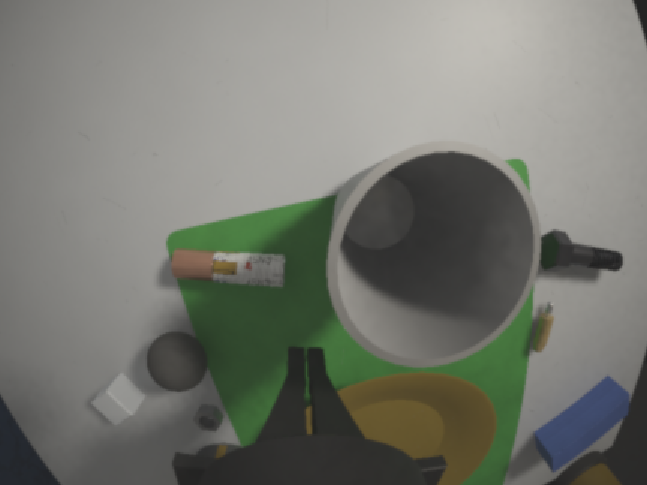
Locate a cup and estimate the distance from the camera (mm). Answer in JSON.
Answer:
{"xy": [432, 253], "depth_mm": 165}

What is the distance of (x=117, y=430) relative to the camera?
23.5 cm

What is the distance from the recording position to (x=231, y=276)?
18.6cm

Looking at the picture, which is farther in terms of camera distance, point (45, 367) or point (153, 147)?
point (45, 367)

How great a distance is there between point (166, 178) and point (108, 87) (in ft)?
0.247

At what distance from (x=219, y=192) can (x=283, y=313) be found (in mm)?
85

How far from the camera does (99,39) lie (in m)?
0.163

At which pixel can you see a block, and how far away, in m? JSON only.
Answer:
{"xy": [119, 400], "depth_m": 0.198}

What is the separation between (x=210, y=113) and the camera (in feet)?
0.594

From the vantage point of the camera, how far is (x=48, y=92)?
0.168 m

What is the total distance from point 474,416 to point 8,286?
15.45 inches

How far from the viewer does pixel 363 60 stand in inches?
7.03

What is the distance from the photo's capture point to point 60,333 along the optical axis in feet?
0.691

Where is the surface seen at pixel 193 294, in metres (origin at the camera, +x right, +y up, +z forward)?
(-0.082, -0.034, 0.206)

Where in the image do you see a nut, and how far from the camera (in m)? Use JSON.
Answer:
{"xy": [207, 421], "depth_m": 0.229}

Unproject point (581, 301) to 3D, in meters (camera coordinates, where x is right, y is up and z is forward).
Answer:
(0.214, -0.050, 0.226)

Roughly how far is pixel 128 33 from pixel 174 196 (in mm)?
114

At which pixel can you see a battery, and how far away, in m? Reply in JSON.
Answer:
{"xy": [228, 267], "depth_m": 0.185}

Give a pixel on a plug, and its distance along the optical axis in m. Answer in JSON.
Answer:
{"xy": [542, 328], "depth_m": 0.216}

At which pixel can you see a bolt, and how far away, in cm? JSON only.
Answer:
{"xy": [563, 253], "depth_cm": 18.7}

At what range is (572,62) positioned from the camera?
0.594 feet

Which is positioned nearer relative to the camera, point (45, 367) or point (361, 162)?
point (361, 162)
